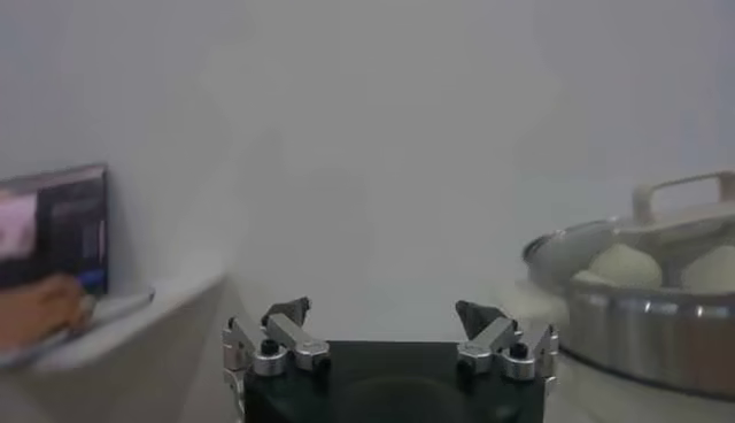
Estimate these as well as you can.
Depth of point (286, 25) from the viewer, in millimetres? Roughly is fine. -> approx. 681 mm
Distance from camera: which is greater, point (648, 67) or point (114, 50)? -> point (114, 50)
How far does the camera sit from point (162, 207), in millimetres? Roughly is fine. -> approx. 749 mm
Need depth of point (252, 182) from the camera. Measure in millimetres. Roughly is fine. -> approx. 725 mm
What distance is point (155, 397) from the camera at, in millimetres? Roughly is fine. -> approx. 788 mm
Tell me the distance between the camera and point (410, 189). Measure in millimetres. Roughly is fine. -> approx. 697 mm
what is distance between point (114, 50) and point (286, 25)
Measure in millimetres. Roughly is fine. -> approx. 343 mm
